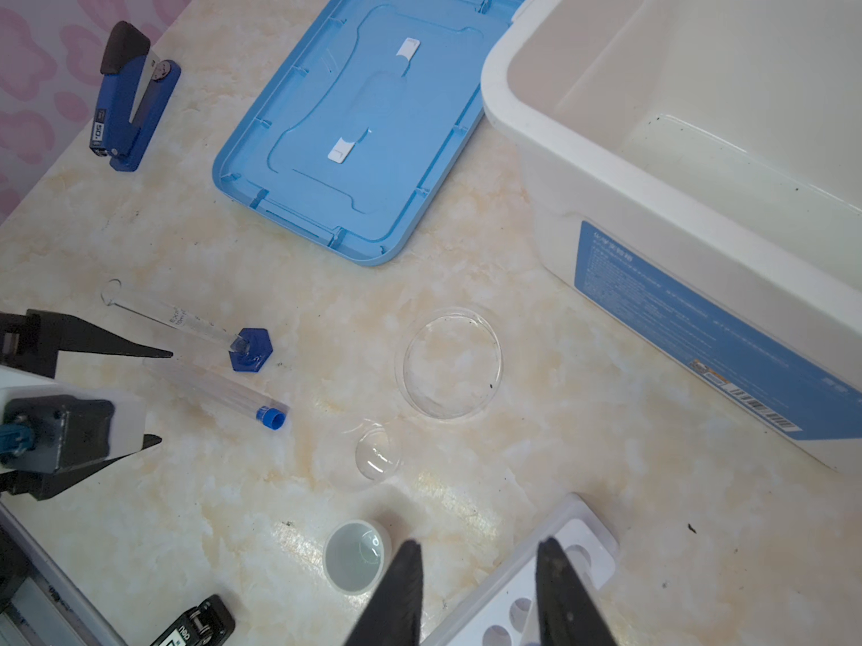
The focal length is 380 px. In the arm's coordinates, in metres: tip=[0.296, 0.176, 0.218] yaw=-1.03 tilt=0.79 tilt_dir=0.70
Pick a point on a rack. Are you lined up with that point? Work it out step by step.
Rack: pixel (583, 528)
Going straight down, the gripper lands at: (516, 503)
Gap right in the image ~ 0.043 m
Gap up in the image ~ -0.010 m
Image right, in the arm's axes = (cos(yaw), sin(yaw)) = (cos(-1.03), sin(-1.03)) = (0.515, -0.857)
Image up, in the arm's axes = (-sin(yaw), cos(yaw)) = (0.857, 0.515)
Move = gap right * image right + gap up * image up = 0.043 * (0.515, -0.857) + (-0.010) * (0.857, 0.515) = (0.014, -0.042) m
Target = tip + move = (0.296, 0.176) + (0.014, -0.042) = (0.310, 0.134) m
Distance to move = sqrt(0.014**2 + (-0.042)**2) = 0.044 m
Lined up (within 0.02 m)? 0.044 >= 0.02, so no
